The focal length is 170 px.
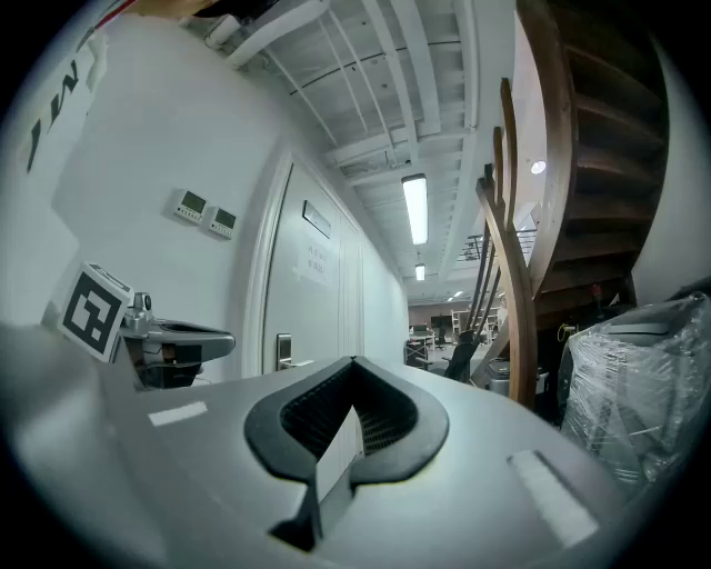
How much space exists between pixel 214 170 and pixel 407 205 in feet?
4.603

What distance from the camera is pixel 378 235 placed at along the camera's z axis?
2378 mm

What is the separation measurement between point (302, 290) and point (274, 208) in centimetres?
38.2

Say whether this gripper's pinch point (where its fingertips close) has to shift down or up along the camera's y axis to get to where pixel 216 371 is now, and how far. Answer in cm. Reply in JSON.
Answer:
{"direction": "down", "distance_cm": 20.6}

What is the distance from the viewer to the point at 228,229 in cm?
43.9

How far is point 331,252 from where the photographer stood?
105.5 centimetres

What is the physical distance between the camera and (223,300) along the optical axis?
422 millimetres

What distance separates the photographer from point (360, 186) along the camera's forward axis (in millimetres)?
1590

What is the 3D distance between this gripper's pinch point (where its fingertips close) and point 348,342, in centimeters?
109.8

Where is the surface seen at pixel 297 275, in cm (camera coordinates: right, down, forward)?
(-25.7, -2.2, 73.5)

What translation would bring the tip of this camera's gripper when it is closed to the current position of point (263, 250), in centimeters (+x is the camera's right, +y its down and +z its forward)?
(-32.5, -16.1, 46.2)

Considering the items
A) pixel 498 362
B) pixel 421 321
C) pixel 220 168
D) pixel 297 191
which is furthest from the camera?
pixel 421 321

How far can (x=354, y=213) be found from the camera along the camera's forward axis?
5.145 feet

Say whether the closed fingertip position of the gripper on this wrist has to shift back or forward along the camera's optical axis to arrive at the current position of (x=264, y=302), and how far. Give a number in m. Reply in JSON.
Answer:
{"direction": "forward", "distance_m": 0.455}

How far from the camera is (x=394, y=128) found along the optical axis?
0.807 metres

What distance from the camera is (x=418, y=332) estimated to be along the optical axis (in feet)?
13.061

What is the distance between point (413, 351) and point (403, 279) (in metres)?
1.711

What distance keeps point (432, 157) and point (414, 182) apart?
14.92 inches

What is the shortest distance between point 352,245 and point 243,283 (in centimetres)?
102.9

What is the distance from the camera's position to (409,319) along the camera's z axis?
14.040 ft

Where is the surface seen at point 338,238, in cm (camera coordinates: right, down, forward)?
(-11.2, -29.4, 116.0)

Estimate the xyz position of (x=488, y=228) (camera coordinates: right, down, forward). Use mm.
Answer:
(1243, -478, 1275)

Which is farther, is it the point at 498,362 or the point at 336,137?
the point at 498,362

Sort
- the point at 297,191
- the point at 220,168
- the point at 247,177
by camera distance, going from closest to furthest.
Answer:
the point at 220,168 < the point at 247,177 < the point at 297,191

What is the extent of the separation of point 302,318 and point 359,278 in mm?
768

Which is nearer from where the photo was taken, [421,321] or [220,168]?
[220,168]

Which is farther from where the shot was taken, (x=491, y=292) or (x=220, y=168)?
(x=491, y=292)
